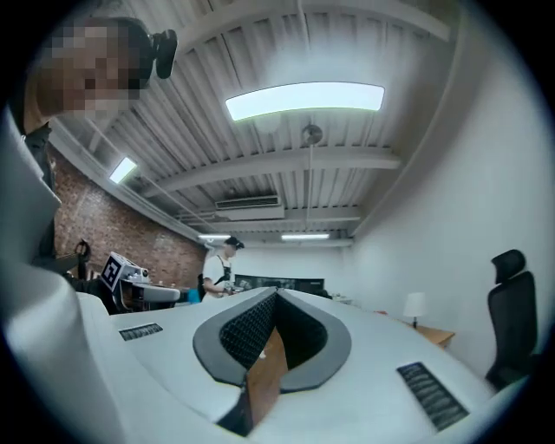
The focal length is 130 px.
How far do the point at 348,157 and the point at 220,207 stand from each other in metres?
3.841

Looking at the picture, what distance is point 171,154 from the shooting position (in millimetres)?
2721

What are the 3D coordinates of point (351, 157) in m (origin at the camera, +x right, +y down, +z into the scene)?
(1.560, -1.297, 2.284)

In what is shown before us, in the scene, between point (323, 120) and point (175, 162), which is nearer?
point (323, 120)

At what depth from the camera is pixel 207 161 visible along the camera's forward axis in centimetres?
300.0

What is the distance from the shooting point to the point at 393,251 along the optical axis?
2911mm

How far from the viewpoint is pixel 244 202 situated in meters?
4.005

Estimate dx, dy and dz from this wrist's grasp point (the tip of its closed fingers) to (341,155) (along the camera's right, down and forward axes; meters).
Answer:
(1.365, -1.394, 2.241)

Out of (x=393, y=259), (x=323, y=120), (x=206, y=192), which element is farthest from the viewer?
(x=206, y=192)

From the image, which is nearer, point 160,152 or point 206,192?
point 160,152

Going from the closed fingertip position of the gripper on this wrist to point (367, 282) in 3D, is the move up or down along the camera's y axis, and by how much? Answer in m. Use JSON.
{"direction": "down", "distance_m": 2.368}

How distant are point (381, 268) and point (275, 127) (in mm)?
4978

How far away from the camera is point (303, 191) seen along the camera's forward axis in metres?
4.102

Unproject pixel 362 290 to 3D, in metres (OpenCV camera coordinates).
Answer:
(3.719, 2.910, 4.546)

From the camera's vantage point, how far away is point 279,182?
3786 millimetres

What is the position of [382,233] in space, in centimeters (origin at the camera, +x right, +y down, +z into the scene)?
(339.1, 39.3, 342.2)

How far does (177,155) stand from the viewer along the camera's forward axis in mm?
2753

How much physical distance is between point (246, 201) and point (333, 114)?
3183 millimetres

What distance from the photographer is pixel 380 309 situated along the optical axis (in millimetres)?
3184

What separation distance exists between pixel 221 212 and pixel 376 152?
4787 mm

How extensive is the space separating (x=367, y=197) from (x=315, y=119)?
3.205 meters

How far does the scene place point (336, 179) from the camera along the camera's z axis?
3506 millimetres

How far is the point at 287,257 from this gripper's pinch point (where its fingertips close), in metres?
7.001

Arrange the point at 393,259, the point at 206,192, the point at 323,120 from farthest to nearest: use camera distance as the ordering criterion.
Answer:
the point at 206,192, the point at 393,259, the point at 323,120

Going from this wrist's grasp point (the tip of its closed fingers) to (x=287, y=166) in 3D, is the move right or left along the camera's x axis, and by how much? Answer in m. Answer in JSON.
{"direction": "right", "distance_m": 0.275}

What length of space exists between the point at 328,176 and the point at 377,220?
2278 mm
